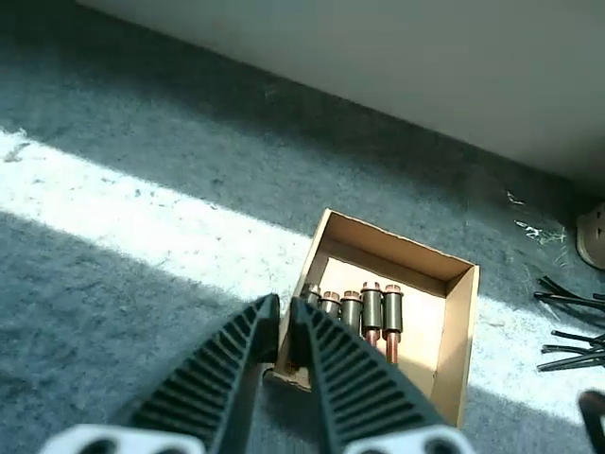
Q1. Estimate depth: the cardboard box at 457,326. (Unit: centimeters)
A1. approximately 38.1 cm

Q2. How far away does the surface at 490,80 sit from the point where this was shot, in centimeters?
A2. approximately 45.9 cm

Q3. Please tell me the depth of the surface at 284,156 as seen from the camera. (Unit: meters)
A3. approximately 0.471 m

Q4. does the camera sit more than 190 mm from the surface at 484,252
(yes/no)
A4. yes

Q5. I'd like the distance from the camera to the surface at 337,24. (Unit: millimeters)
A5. approximately 451 mm

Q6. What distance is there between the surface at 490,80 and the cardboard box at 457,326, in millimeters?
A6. approximately 265 mm

